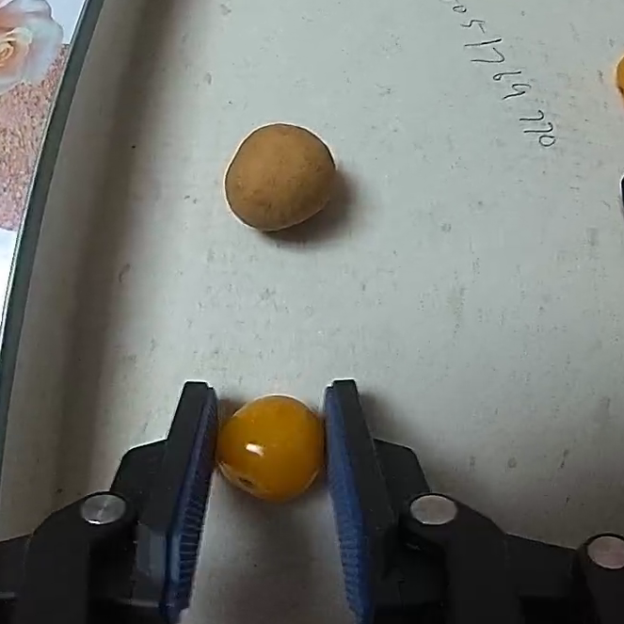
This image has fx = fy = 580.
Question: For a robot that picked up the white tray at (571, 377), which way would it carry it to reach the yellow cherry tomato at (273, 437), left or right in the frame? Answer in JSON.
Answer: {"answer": "left"}

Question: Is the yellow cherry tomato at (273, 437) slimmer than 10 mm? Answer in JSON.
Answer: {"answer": false}

